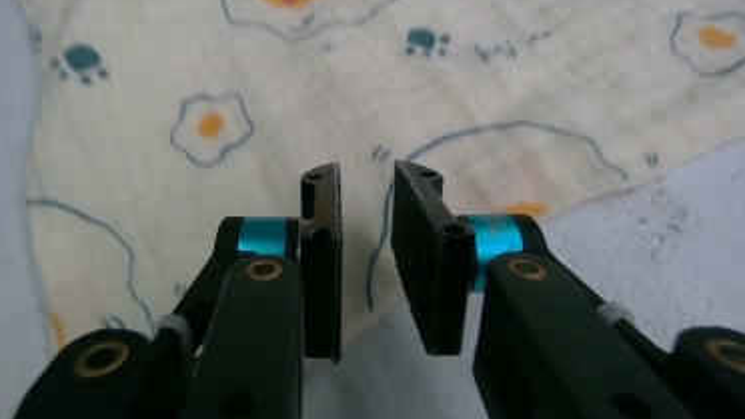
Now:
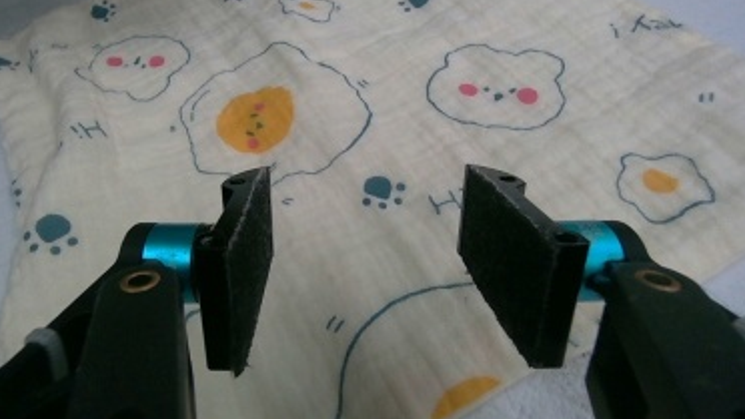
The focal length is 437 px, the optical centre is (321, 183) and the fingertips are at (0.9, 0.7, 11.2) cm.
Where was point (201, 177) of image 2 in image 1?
[233, 28]
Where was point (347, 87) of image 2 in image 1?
out of view
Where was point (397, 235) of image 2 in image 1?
[442, 81]
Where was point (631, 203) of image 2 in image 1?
[685, 57]
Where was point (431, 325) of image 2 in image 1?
[478, 160]
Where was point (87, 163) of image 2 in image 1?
[114, 2]
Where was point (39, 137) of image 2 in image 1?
out of view
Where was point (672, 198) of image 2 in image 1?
[727, 52]
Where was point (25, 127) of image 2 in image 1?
out of view
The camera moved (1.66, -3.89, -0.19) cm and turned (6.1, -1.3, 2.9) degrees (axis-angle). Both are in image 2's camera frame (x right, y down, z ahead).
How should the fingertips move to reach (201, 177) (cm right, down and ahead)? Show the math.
Same point in image 1: (233, 28)
Lens distortion: small
Without the rotation = (233, 28) rotated by (-6.1, 1.3, -2.9) degrees = (239, 83)
Parallax in y = 83 - 177 = -94 px
Pixels from centre = 83 - 183 = -100 px
Depth = (focal length * move down - pixels from centre * move ahead) / parallax = (437 * (-3.89) - (-100) * (-0.19)) / (-94) = (-1699.93 - 19) / (-94) = -1718.93 / (-94) = 18.3 cm
Right of the camera = (x - centre x) * depth / focal length = (201 - 321) * 18.3 / 437 = -5.0 cm
Down from the camera = (y - centre y) * depth / focal length = (177 - 183) * 18.3 / 437 = -0.3 cm
From the fingertips = (right, down, depth) - fingertips = (-5.0, -0.3, 18.3) - (0.9, 0.7, 11.2) = (-5.9, -1.0, 7.1) cm
Is that point where the fingertips would close? no
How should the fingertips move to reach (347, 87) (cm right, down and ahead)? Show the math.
Same point in image 1: out of view, so can't triangulate
Depth by eye ≈ 19.5 cm
Right of the camera = (x - centre x) * depth / focal length = (347 - 321) * 19.5 / 437 = 1.2 cm
Down from the camera = (y - centre y) * depth / focal length = (87 - 183) * 19.5 / 437 = -4.3 cm
From the fingertips = (right, down, depth) - fingertips = (1.2, -4.3, 19.5) - (0.9, 0.7, 11.2) = (0.3, -5.0, 8.3) cm
Is that point where the fingertips would close? no
